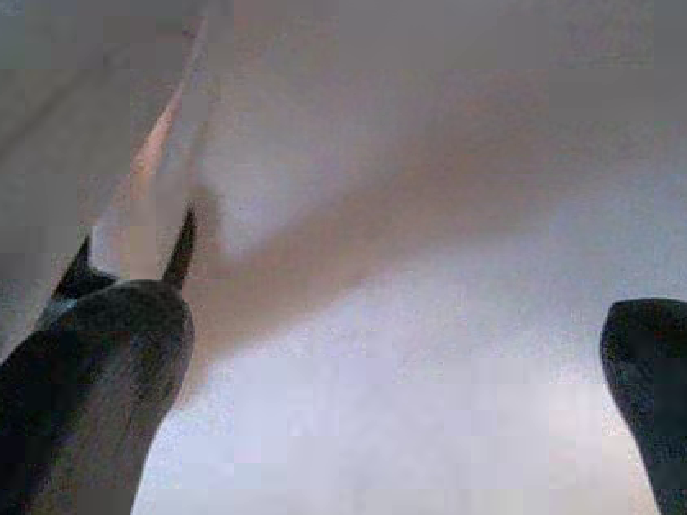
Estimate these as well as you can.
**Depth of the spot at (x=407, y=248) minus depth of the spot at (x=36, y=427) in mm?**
I'd say 508 millimeters.

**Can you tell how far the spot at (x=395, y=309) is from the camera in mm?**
I'd say 574 millimeters.

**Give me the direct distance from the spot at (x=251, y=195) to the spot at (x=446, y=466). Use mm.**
Approximately 289 millimeters.

